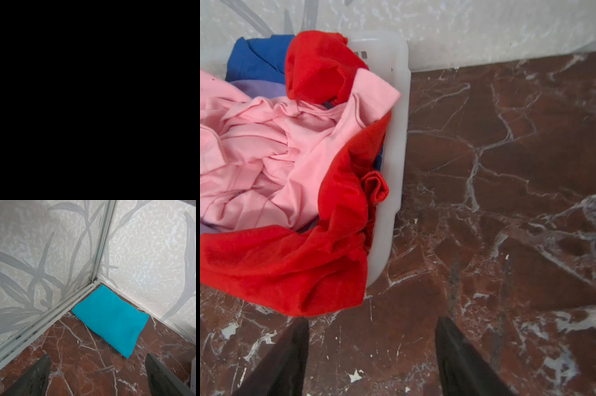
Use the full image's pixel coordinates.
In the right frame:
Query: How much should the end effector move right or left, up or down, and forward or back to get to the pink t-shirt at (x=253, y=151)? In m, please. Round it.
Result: 0.11 meters left, 0.03 meters up and 0.15 meters forward in the hand's frame.
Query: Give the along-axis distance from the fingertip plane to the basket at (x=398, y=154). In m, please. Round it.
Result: Still 0.12 meters.
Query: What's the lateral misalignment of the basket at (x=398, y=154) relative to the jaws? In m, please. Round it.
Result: Looks like 0.03 meters right.
